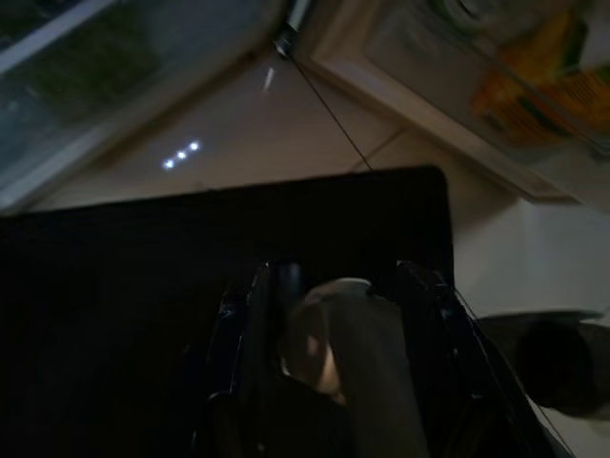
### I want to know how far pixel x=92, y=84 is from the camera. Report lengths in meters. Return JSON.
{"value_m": 0.421}

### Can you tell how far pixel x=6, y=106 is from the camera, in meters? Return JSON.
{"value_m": 0.381}

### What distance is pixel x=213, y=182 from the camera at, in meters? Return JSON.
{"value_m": 0.616}

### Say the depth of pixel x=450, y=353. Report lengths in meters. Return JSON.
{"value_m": 0.074}

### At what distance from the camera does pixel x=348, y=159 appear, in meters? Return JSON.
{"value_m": 0.676}

